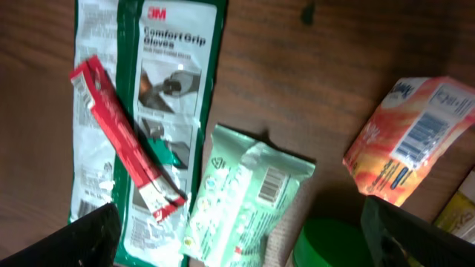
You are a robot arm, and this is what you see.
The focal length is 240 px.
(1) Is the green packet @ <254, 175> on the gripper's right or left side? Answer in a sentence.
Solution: That's right.
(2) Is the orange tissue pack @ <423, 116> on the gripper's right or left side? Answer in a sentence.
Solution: That's right.
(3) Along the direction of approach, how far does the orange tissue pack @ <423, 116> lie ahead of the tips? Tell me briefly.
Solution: Still 4.5 cm.
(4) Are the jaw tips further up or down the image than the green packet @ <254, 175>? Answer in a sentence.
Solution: The jaw tips are further down in the image.
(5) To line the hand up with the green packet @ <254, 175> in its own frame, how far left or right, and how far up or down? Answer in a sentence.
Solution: It's 1.5 cm to the right and 3.4 cm down.
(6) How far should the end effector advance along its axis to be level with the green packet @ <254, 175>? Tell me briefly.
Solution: Roughly 8.1 cm ahead of the tips.
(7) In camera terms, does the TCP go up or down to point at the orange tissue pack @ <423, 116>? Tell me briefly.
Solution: Up, in its own frame.
